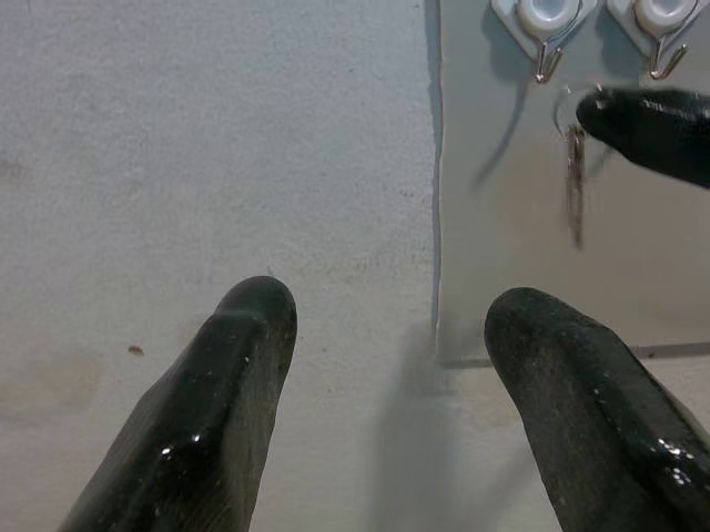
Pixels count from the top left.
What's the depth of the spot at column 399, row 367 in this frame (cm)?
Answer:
31.0 centimeters
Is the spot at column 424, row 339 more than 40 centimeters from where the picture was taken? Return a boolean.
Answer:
false
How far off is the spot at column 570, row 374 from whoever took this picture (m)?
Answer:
0.069 meters
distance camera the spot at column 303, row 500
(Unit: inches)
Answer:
13.5 inches
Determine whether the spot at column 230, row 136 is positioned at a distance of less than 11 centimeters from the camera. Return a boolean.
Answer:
false
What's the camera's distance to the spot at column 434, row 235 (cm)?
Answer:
27.5 centimeters
